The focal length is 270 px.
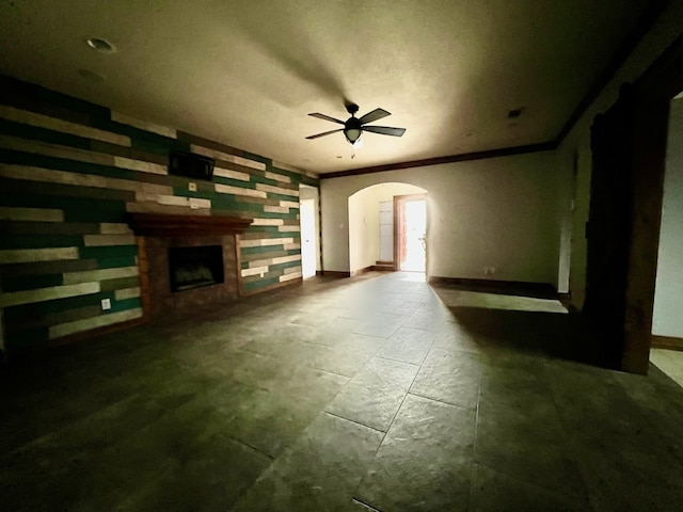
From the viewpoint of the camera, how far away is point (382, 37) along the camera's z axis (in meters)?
2.11

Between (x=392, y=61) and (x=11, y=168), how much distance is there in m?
3.74

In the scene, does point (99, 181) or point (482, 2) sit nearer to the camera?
point (482, 2)

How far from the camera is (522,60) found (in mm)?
2414

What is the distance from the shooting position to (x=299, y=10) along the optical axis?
183 cm

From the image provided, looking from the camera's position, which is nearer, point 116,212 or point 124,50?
point 124,50

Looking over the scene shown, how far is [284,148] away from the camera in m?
4.84

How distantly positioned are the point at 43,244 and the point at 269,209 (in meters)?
3.31

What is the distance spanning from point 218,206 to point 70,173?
181cm

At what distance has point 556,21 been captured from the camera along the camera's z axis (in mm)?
1977

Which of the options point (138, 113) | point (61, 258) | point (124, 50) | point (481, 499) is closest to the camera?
point (481, 499)

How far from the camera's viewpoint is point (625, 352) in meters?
2.05

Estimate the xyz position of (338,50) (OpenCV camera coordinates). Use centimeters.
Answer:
(-2, -174, 224)

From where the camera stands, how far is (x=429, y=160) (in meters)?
5.73

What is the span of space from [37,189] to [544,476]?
4576 millimetres

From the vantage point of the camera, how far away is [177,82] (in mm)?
2670

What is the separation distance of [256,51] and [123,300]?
3.22m

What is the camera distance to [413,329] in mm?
3070

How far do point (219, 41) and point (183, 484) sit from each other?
114 inches

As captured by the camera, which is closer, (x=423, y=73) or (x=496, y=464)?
(x=496, y=464)

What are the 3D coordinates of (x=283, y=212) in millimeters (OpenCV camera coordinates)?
(-1282, -952, 5852)

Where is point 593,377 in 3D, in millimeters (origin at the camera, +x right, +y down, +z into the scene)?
(1900, 912, 1999)

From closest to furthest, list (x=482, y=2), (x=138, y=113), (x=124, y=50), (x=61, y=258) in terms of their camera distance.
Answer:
(x=482, y=2)
(x=124, y=50)
(x=61, y=258)
(x=138, y=113)
